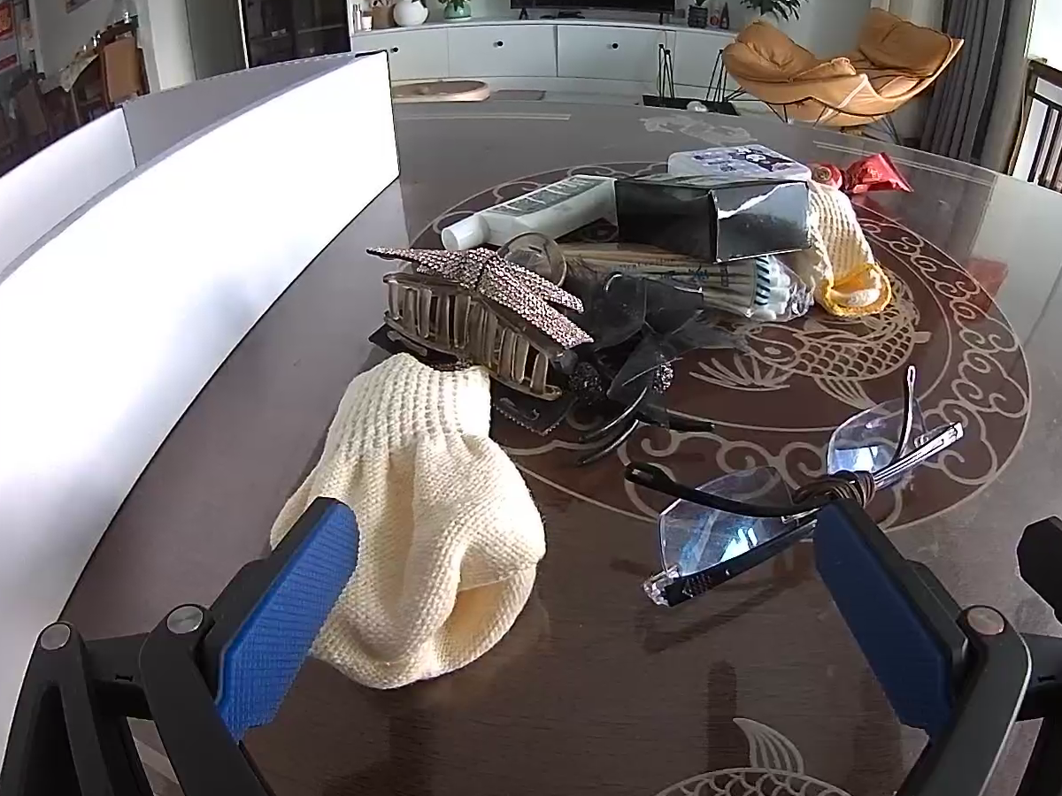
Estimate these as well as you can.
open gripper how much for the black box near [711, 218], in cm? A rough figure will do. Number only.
4

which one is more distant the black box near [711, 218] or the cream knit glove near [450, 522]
black box

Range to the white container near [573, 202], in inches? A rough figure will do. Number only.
12

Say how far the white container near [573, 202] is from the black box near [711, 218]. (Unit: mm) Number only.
97

